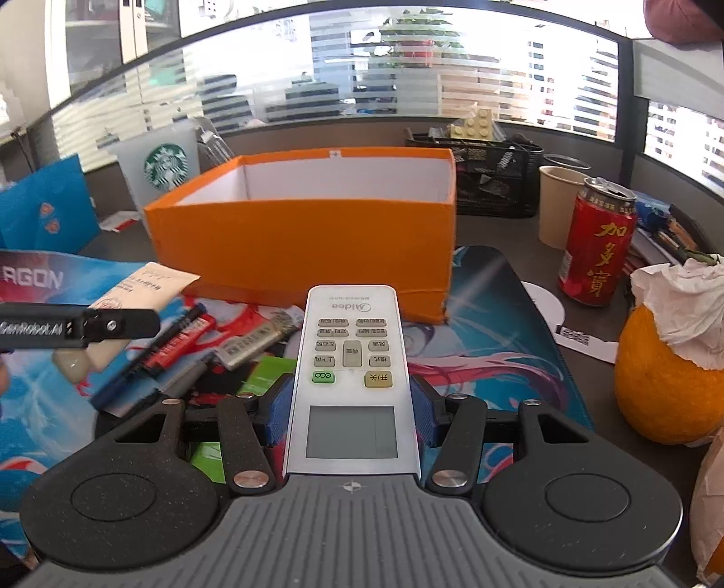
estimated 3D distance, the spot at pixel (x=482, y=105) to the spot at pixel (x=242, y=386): 54.2 centimetres
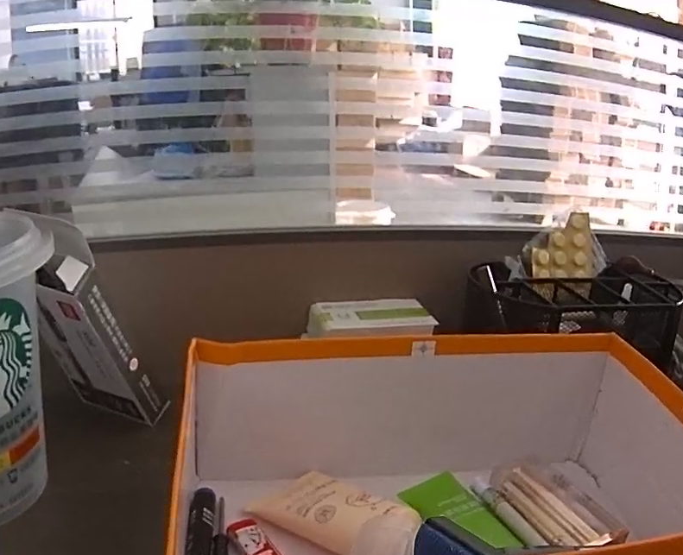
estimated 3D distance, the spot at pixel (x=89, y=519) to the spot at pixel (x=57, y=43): 34.8 centimetres
